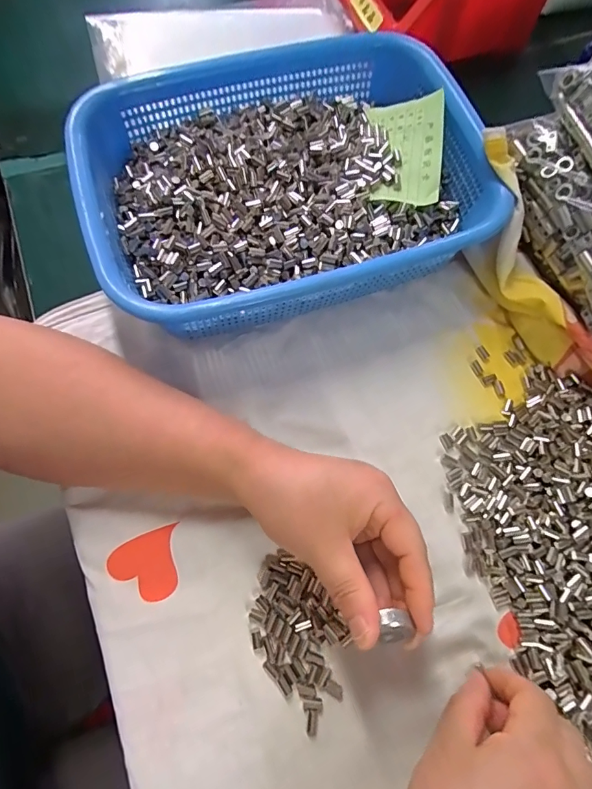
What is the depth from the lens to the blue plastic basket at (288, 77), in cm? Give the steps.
Edges: (80, 228), (482, 134)
Physical size across the line of sight ≈ 31.5 cm
Size in pixels = sqrt((482 - 80)^2 + (228 - 134)^2) = 413 px
Focal length ≈ 440 px
Distance = focal length * physical size / size in pixels = 440 * 31.5 / 413 = 33.6 cm
